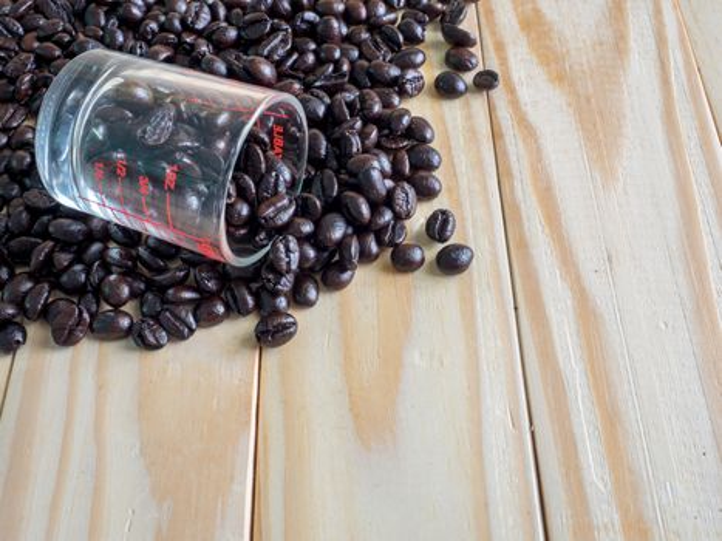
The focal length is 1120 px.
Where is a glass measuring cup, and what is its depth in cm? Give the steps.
Location: (160, 146)
Endpoints: (39, 124), (302, 173)
Apparent span = √((302 − 39)² + (173 − 124)²) = 268 px
True span ≈ 6.5 cm
Distance = focal length × true span / apparent span = 1120 × 6.5 / 268 = 27.2 cm
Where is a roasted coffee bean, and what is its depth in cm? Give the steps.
Location: (67, 322)
Endpoints: (57, 299), (74, 343)
Apparent span = √((74 − 57)² + (343 − 299)²) = 47 px
True span ≈ 1.2 cm
Distance = focal length × true span / apparent span = 1120 × 1.2 / 47 = 28.6 cm
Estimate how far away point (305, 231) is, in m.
0.278
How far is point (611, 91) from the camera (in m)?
0.320
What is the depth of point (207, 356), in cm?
27.5
